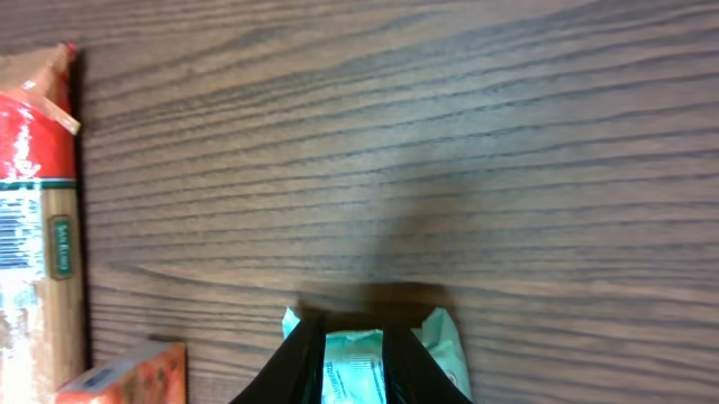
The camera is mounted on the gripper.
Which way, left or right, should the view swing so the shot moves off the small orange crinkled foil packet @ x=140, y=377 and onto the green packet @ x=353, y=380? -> Right.
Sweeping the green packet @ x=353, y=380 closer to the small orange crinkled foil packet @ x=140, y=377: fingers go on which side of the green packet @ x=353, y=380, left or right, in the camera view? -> Right.
